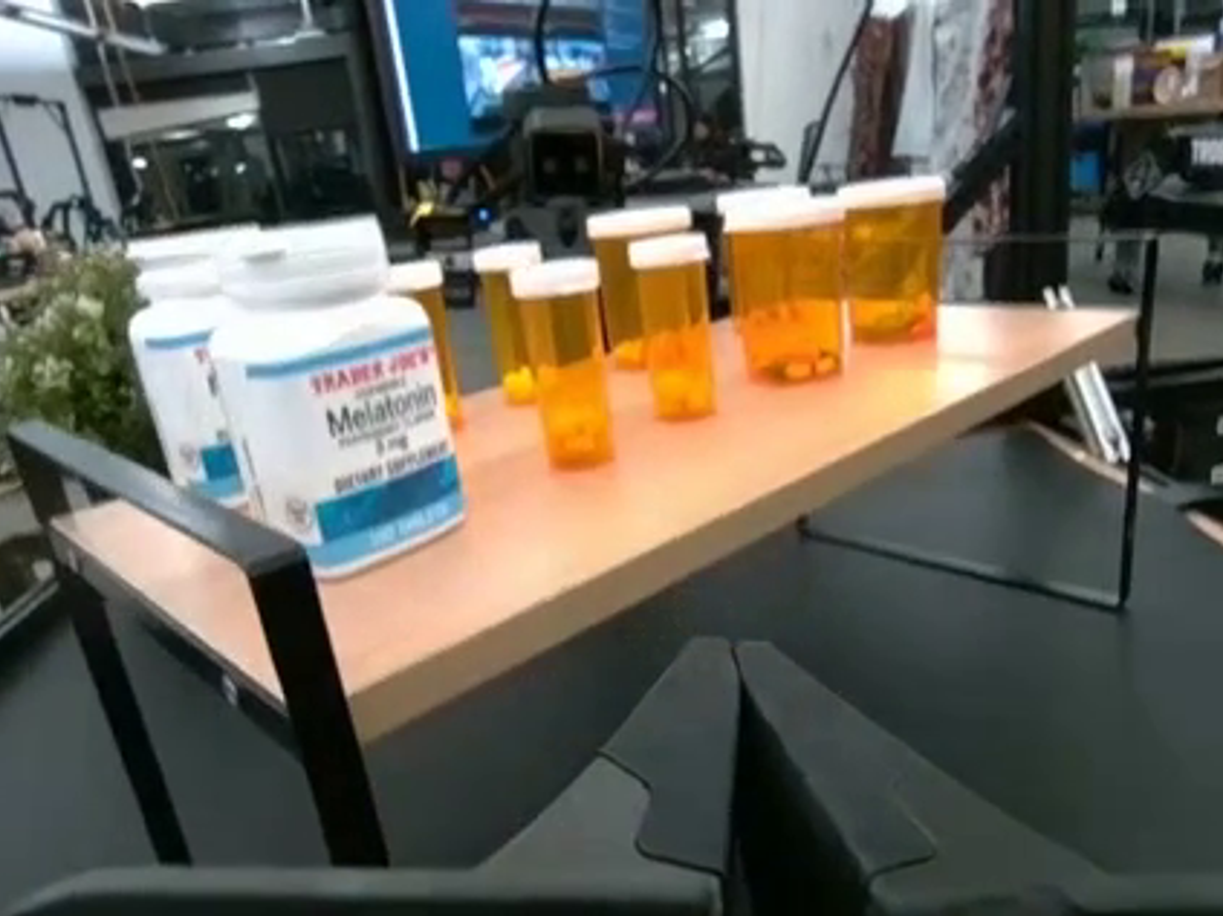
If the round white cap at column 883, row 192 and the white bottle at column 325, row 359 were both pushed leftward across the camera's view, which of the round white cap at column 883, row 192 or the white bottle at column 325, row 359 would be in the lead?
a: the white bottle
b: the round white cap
a

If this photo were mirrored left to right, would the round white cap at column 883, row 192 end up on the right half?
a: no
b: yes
a

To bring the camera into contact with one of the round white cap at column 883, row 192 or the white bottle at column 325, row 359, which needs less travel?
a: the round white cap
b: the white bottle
b

